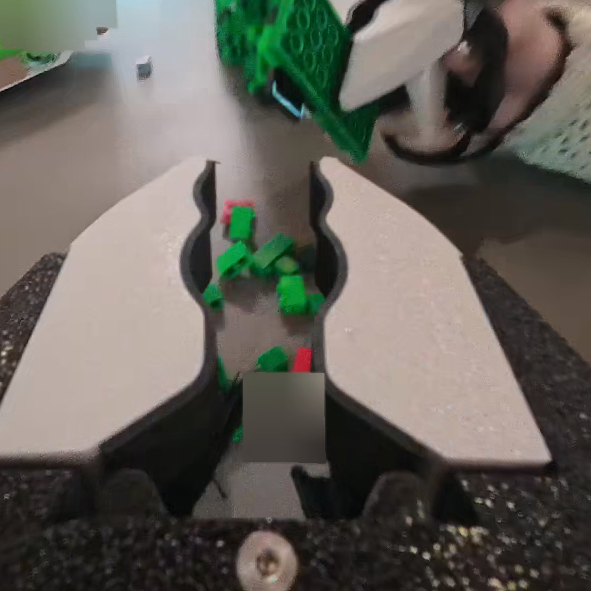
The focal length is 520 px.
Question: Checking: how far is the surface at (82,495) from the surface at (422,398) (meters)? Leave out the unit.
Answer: 0.044

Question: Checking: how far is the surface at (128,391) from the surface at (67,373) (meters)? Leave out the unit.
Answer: 0.009

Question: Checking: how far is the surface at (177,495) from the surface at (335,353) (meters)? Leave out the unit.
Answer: 0.134

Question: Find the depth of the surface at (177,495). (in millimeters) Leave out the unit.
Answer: 191

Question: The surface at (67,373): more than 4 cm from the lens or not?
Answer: yes

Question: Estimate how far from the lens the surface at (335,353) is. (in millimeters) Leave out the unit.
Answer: 79

